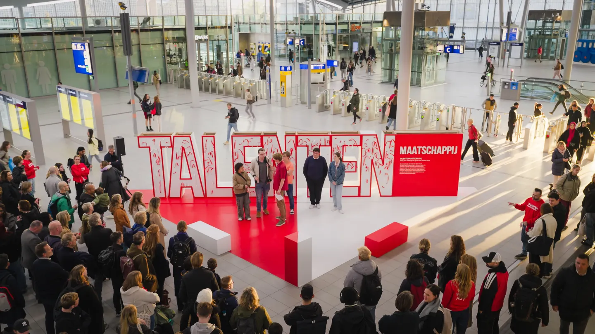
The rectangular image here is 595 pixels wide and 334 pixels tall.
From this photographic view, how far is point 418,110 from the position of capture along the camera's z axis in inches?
733

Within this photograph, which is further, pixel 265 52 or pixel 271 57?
pixel 265 52

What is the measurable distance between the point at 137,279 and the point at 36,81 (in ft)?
82.7

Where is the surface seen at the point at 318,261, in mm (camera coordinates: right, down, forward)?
(388, 1762, 8914)

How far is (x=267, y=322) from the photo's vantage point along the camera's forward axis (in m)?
5.24

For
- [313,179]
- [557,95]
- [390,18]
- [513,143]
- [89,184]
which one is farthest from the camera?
[390,18]

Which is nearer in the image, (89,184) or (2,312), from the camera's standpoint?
(2,312)

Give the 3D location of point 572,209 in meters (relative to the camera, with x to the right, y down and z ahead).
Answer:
(6.38, 0.98, 11.15)

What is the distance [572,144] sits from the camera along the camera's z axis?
41.9 ft

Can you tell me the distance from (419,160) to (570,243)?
373 cm

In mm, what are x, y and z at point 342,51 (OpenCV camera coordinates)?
(3966, -10124, 42062)

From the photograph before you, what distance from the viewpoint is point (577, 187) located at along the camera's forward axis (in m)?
9.06

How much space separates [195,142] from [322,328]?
7.78 meters

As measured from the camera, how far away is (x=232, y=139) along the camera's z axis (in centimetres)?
1145

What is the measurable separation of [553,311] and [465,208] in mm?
4163

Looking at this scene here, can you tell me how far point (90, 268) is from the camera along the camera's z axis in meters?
6.73

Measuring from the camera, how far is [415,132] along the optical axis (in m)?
11.6

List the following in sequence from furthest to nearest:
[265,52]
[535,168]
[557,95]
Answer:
[265,52] > [557,95] > [535,168]

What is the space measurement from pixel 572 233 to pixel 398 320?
669 cm

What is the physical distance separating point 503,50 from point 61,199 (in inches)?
1518

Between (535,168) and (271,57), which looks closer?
(535,168)

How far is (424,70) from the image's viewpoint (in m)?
28.7

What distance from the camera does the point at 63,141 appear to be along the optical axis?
677 inches
